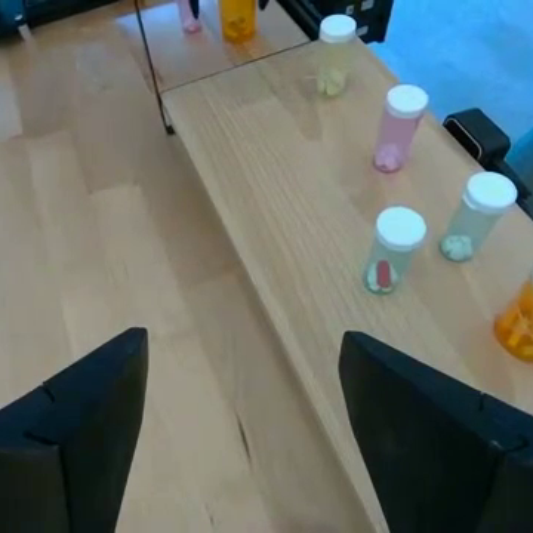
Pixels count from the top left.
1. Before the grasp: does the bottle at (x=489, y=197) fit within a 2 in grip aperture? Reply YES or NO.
YES
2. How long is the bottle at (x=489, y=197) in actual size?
2.5 in
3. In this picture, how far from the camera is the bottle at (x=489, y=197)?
10.6 in
